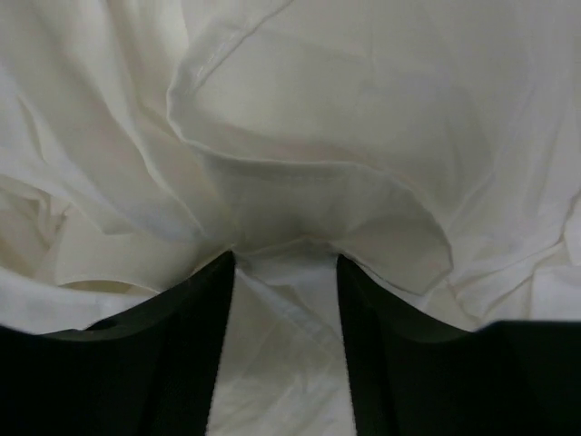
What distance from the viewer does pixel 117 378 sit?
5.3 centimetres

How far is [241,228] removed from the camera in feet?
0.450

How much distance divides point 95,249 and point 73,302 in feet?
0.093

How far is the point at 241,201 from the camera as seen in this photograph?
0.429ft

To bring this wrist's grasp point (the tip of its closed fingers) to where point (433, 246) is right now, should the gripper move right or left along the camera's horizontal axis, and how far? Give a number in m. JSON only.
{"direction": "right", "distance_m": 0.060}

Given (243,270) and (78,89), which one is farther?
(243,270)

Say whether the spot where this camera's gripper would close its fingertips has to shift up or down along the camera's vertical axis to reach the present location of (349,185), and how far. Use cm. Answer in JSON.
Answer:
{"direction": "up", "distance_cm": 3.0}

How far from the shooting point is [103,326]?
2.99 inches

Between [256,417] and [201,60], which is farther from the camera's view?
[256,417]

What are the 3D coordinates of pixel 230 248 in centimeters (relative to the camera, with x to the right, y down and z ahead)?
(-2.7, 1.3, 14.2)

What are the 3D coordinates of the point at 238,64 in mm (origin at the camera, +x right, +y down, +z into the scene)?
(-20, -50, 117)

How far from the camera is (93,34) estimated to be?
116 mm

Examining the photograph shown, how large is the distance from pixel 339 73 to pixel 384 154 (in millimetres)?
32

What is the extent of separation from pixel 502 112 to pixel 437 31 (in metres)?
0.038

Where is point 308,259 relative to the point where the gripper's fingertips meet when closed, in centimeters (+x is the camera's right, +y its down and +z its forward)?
(1.0, -0.1, -0.6)

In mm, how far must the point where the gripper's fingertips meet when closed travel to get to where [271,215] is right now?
25

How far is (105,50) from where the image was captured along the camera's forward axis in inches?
4.55

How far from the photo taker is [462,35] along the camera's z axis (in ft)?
0.372

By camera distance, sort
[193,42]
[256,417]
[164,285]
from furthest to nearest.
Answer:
[256,417] → [164,285] → [193,42]

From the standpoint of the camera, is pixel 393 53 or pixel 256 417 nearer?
pixel 393 53

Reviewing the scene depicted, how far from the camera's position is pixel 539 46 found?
0.116 metres

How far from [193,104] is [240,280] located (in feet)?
0.240

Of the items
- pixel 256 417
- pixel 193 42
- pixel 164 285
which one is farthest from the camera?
pixel 256 417

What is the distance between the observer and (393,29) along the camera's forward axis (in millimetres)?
114

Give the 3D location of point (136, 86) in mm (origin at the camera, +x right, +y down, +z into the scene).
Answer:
(-55, -43, 119)

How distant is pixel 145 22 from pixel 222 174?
55 mm

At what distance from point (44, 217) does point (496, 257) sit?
18.6 cm
